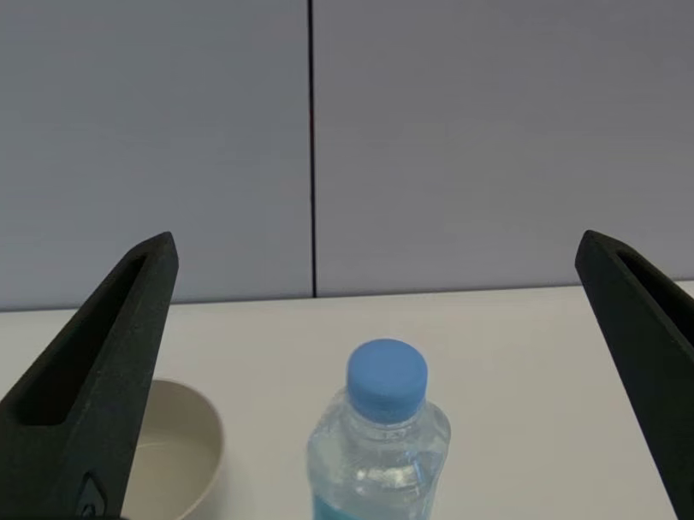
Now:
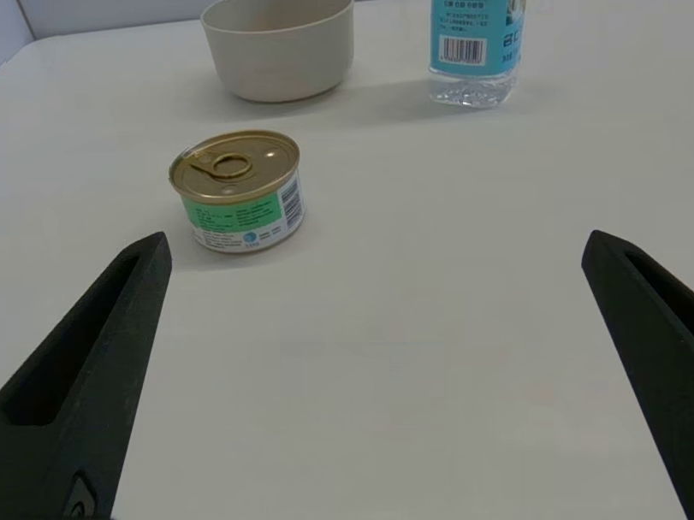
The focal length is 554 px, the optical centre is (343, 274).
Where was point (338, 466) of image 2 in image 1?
out of view
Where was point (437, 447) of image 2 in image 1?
out of view
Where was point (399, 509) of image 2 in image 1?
out of view
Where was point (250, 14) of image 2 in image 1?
hidden
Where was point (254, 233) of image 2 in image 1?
out of view
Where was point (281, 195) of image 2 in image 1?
out of view
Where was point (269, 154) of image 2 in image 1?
out of view
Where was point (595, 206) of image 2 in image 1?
out of view
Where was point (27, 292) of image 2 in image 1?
out of view
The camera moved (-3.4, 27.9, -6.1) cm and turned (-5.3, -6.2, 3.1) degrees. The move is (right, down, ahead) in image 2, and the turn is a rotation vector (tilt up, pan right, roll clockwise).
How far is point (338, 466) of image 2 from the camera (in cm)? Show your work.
Same point in image 1: out of view, so can't triangulate
Estimated depth: about 19.7 cm
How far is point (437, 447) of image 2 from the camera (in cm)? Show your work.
Same point in image 1: out of view, so can't triangulate
Estimated depth: about 19.9 cm
